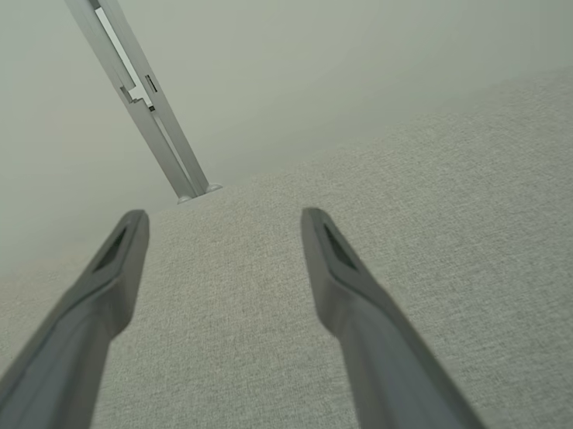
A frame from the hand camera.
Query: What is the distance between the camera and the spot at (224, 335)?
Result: Looks like 28.1 centimeters.
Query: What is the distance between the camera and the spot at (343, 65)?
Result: Looks like 71.7 centimeters.
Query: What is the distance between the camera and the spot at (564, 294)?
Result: Looks like 24.0 centimeters.
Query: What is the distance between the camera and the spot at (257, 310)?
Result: Looks like 29.1 centimeters.
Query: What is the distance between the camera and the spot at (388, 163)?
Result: Looks like 40.2 centimeters.
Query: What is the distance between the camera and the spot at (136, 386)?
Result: Looks like 26.7 centimeters.
